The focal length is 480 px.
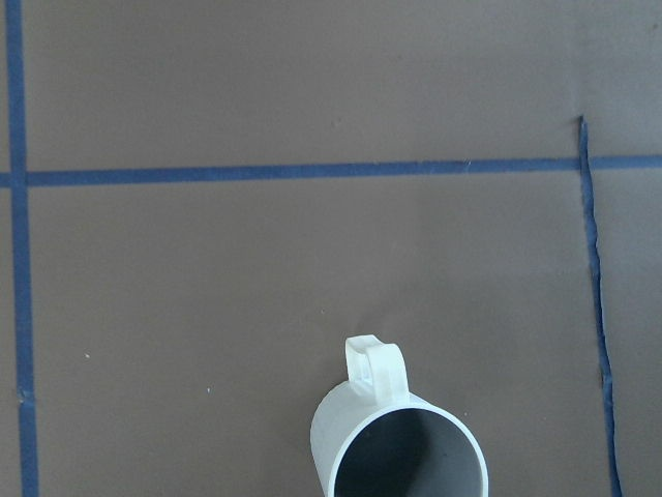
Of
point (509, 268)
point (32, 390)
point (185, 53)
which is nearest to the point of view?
point (32, 390)

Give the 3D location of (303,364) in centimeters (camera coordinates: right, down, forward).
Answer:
(-1.9, 7.7, 32.6)

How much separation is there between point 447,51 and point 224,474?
33.7cm

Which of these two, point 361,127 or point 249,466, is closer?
point 249,466

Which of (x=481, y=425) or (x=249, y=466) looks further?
(x=481, y=425)

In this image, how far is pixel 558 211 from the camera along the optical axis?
36.5 centimetres

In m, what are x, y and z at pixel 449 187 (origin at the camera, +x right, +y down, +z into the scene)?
(0.086, -0.047, 0.353)

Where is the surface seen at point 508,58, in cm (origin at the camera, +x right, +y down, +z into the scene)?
(13.6, -14.8, 36.9)

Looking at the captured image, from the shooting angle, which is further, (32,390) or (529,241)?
(529,241)

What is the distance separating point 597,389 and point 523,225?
0.13 meters

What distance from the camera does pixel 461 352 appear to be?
344 mm

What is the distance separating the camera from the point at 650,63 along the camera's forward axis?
389mm

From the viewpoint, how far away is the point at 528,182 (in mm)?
363

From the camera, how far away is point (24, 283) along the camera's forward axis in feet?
0.99

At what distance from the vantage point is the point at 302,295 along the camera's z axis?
0.33 metres

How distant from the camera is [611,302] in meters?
0.37

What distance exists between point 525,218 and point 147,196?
0.27 metres

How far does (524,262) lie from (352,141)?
0.16 m

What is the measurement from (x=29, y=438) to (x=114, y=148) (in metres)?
0.19

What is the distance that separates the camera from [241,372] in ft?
1.05

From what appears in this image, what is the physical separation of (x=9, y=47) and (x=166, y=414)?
0.850ft

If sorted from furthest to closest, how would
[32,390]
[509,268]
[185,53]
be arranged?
[509,268], [185,53], [32,390]

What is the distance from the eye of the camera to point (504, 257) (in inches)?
14.00
